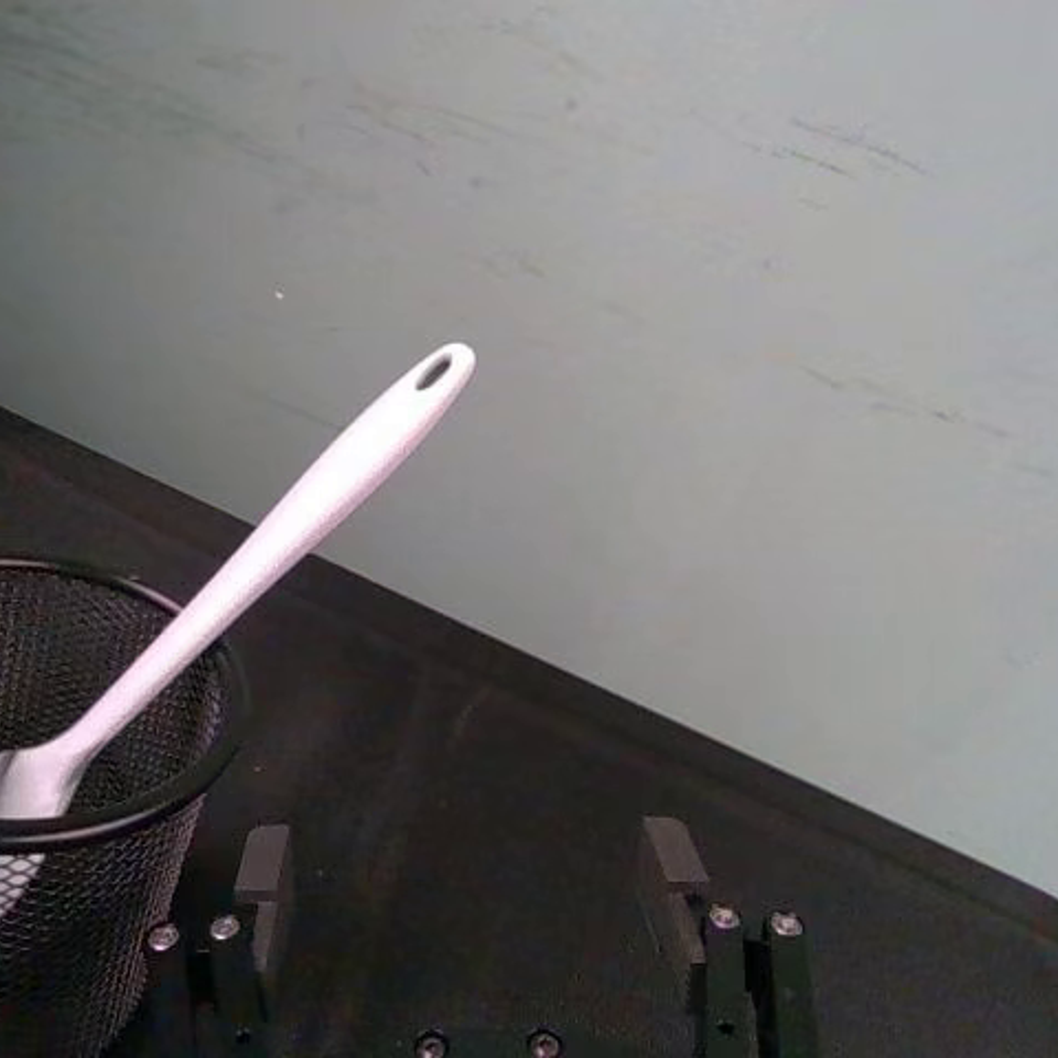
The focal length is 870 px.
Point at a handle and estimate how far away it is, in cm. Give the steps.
Location: (391, 428)
Edges: (69, 750), (471, 348)
Apparent span = sqrt((471 - 69)^2 + (750 - 348)^2) = 569 px
Physical span: about 12.9 cm
Depth = focal length * physical span / apparent span = 870 * 12.9 / 569 = 19.7 cm
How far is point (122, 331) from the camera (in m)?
0.802
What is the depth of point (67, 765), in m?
0.195
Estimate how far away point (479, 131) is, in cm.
64.8
